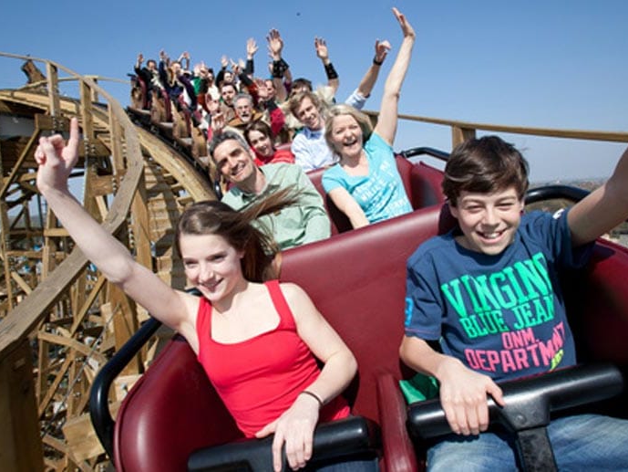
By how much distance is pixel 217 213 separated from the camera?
1.10 m

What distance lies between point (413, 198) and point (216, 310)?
1607 mm

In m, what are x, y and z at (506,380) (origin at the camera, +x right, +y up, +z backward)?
(0.41, -0.31, -0.93)

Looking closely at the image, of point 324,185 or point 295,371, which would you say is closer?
point 295,371

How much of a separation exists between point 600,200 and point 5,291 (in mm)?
8517

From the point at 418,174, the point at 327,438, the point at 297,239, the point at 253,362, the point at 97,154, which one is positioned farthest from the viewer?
the point at 97,154

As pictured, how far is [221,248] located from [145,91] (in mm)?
7866

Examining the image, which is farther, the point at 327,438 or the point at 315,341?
the point at 315,341

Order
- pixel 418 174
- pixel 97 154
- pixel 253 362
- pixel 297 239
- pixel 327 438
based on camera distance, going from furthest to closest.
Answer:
pixel 97 154 > pixel 418 174 > pixel 297 239 > pixel 253 362 > pixel 327 438

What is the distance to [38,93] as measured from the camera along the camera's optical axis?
6354 millimetres

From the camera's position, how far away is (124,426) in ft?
2.77

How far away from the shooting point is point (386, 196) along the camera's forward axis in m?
1.92

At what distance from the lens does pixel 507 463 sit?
33.3 inches

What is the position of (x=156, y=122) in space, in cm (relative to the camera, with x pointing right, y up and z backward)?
(-265, 190, -713)

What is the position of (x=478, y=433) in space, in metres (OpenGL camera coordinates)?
(0.33, -0.39, -0.86)

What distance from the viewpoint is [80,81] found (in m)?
4.83

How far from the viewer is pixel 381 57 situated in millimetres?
2590

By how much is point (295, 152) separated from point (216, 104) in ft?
7.33

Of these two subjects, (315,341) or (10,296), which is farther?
(10,296)

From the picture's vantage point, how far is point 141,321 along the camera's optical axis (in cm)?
370

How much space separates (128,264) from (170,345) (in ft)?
0.76

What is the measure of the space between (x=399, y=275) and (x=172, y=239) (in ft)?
13.4

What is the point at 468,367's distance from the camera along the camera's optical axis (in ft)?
3.35
